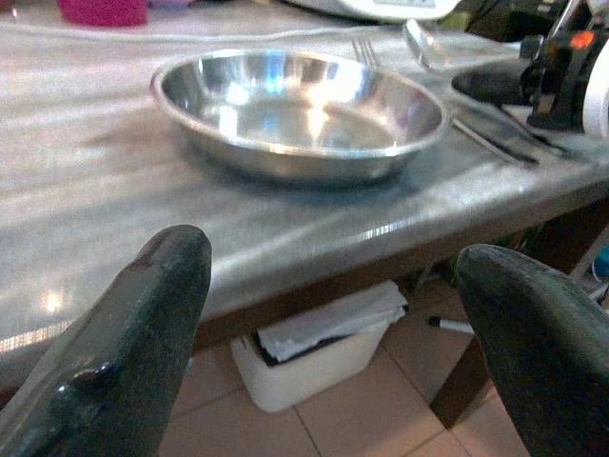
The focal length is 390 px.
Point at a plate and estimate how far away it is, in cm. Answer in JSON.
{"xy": [300, 113], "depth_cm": 23.9}
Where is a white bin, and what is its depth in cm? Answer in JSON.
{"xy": [314, 343], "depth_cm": 67.4}
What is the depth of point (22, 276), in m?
0.12
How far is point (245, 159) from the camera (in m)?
0.17
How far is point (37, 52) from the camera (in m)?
0.29
